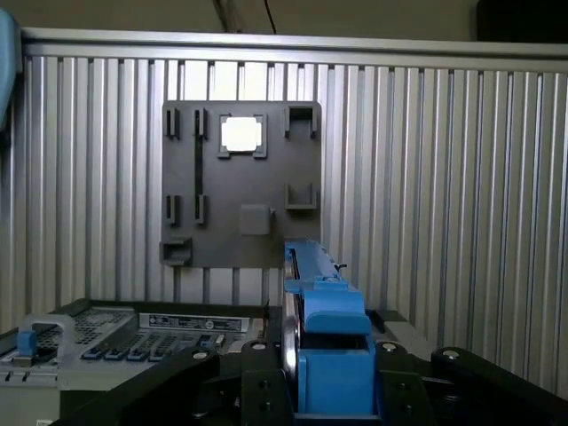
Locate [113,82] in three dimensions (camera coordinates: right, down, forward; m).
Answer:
(-0.228, -0.175, 0.455)

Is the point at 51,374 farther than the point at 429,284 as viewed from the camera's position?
No

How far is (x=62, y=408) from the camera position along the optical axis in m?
0.303

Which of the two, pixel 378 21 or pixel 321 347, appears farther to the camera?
pixel 378 21

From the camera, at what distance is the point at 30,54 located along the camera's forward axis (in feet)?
1.483

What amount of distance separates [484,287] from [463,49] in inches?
12.59

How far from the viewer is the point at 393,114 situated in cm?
46.0

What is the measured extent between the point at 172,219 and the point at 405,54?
377mm

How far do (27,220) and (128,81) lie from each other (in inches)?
9.00

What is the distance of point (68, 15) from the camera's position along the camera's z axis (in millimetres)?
1281

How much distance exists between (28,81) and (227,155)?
0.930 feet

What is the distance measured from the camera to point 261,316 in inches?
17.46

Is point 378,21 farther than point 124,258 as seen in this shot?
Yes

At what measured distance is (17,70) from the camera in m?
0.427

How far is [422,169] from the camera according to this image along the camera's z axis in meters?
0.461

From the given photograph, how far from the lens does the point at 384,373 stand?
8.8 centimetres

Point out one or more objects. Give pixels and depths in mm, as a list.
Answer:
- disk [321,328]: 102 mm

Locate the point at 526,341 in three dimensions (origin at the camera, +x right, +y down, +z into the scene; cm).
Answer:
(33.1, 17.3, 47.2)
